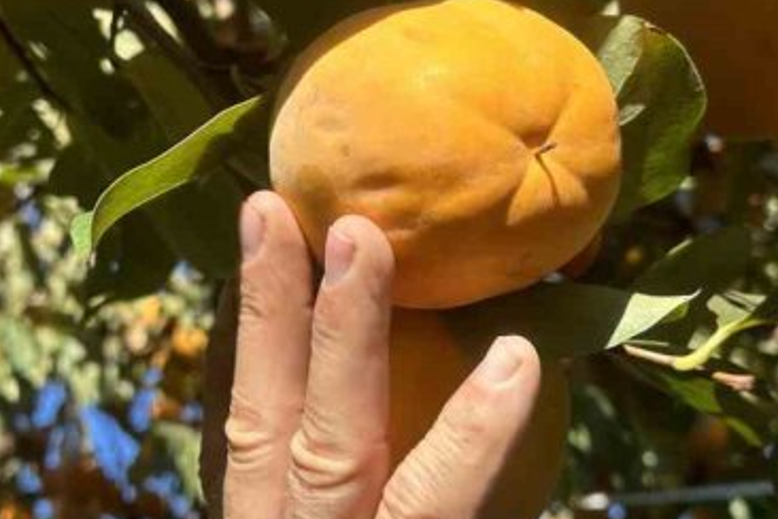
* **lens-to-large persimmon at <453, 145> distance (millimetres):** 611
